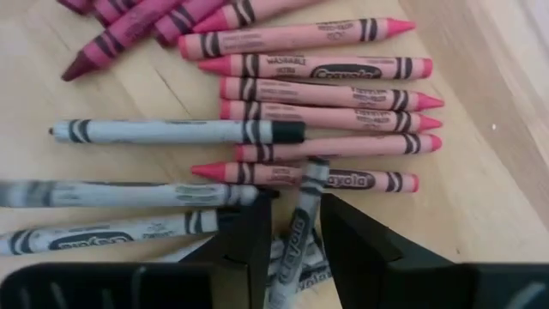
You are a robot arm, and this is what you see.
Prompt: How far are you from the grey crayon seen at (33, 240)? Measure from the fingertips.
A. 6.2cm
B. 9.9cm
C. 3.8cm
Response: B

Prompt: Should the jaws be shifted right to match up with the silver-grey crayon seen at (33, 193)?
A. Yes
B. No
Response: B

